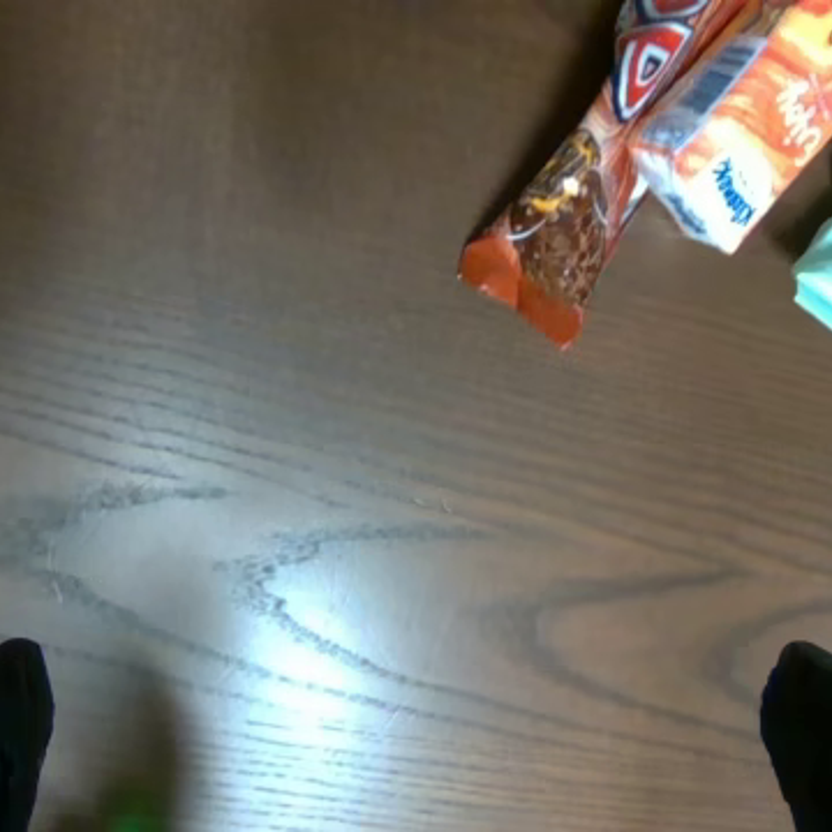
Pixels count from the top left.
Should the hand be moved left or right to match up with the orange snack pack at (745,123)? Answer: right
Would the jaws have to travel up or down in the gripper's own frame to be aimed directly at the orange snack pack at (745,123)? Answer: up
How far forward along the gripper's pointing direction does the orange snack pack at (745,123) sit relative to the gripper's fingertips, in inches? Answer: 7.2
